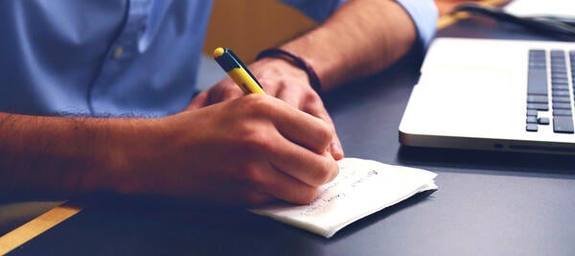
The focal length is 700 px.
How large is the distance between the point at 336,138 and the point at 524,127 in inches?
6.7

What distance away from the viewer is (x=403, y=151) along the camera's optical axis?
2.15ft

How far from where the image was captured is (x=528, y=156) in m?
0.62

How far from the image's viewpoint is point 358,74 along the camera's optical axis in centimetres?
88

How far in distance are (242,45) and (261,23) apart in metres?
0.10

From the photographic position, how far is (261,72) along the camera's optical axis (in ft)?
2.60

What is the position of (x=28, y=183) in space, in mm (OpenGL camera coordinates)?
(-214, -46, -580)

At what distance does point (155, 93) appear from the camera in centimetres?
101

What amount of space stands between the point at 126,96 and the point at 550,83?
0.54m

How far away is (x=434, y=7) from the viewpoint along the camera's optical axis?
1.03m

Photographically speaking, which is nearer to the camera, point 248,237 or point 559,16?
point 248,237

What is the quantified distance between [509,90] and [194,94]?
0.51 metres

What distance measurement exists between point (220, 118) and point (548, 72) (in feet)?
1.38

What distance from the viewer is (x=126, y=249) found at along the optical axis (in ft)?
1.64

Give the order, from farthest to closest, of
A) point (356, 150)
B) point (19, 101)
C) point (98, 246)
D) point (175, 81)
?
1. point (175, 81)
2. point (19, 101)
3. point (356, 150)
4. point (98, 246)

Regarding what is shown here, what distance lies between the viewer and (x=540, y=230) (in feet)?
1.67

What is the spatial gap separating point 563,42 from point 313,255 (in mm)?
630

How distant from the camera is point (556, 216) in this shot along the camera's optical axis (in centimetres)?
53

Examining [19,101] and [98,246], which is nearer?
[98,246]

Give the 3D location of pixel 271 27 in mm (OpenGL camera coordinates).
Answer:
(-47, 300, -2096)

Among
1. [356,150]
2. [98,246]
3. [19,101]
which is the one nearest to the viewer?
[98,246]

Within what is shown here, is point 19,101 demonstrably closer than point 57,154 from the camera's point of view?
No

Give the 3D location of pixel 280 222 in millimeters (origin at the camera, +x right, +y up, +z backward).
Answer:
(-5, -71, -526)
